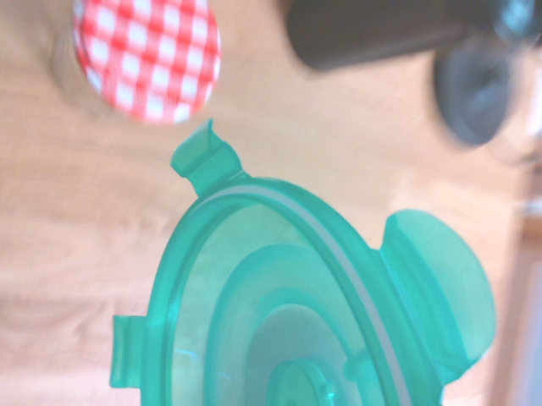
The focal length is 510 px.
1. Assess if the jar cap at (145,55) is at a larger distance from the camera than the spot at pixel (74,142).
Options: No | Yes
No
